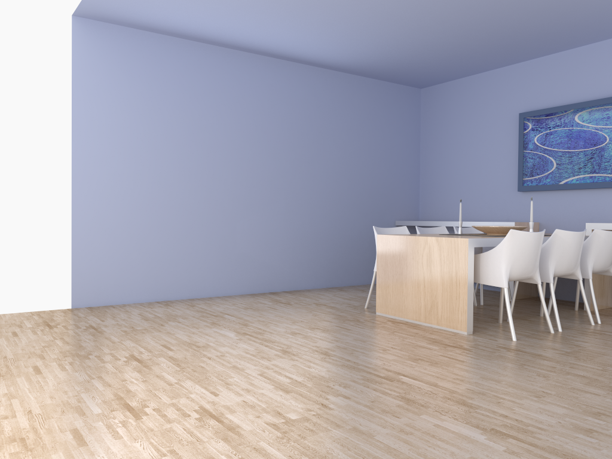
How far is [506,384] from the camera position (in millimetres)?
2754

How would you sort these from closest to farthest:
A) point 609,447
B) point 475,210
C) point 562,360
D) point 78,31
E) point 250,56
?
point 609,447 → point 562,360 → point 78,31 → point 250,56 → point 475,210

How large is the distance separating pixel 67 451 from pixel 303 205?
15.3 feet

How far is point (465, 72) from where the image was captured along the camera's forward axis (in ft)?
21.6

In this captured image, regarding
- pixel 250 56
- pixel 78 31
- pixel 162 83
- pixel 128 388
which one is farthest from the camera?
pixel 250 56

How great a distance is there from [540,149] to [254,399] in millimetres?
4749

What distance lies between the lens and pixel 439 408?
239 centimetres

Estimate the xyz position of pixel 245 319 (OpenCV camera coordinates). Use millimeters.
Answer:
(-506, 757, 4463)

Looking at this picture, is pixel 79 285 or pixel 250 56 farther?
pixel 250 56

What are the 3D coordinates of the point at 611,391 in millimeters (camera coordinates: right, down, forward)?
(1533, 812, 2663)

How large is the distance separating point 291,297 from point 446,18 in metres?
3.15

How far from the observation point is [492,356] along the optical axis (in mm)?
3322

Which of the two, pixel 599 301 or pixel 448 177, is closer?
pixel 599 301

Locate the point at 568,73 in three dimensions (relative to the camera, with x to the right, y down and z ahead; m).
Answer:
(2.82, -1.68, 5.70)

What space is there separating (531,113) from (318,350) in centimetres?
411

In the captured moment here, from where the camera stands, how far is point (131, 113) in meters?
5.19

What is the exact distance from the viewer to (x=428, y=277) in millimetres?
4250

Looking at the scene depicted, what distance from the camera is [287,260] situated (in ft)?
20.5

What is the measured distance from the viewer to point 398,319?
4532mm

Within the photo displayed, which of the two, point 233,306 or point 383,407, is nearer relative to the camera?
point 383,407

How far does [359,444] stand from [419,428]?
305 mm

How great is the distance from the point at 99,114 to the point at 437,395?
4.04 metres

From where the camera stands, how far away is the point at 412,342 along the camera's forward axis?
12.1 ft
